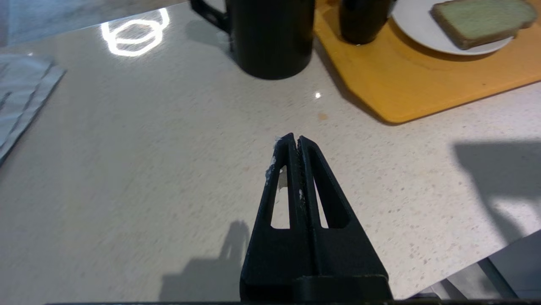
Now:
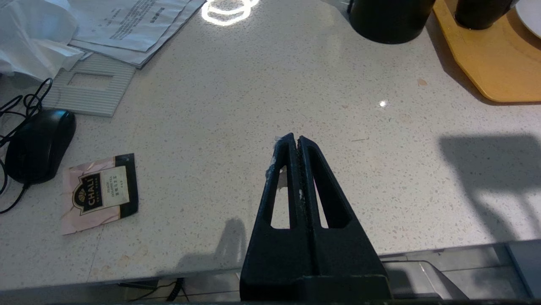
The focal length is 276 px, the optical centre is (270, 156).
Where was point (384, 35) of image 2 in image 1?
[273, 73]
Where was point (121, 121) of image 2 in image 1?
out of view
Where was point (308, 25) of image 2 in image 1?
[190, 76]
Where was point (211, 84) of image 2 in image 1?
[86, 180]
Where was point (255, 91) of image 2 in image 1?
[140, 177]
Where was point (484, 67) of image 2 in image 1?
[379, 85]
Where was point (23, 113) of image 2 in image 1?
out of view
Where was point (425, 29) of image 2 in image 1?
[314, 52]
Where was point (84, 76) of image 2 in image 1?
out of view
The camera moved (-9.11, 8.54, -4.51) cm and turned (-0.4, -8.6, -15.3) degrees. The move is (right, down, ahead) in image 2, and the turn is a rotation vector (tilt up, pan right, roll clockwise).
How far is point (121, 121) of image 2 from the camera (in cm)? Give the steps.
In image 1: out of view, so can't triangulate
Estimated depth: about 40.0 cm
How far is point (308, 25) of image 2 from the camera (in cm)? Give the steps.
In image 1: (190, 76)
Lens distortion: small
With the camera's turn undone = (190, 76) rotated by (0.4, 8.6, 15.3) degrees = (256, 64)
Disparity in x = 256 - 308 = -52 px
Pixels from centre = 256 - 270 = -14 px
Depth = (focal length * move right - pixels from centre * move ahead) / disparity = (276 * (-9.11) - (-14) * (-4.51)) / (-52) = (-2514.36 - 63.14) / (-52) = -2577.5 / (-52) = 49.6 cm
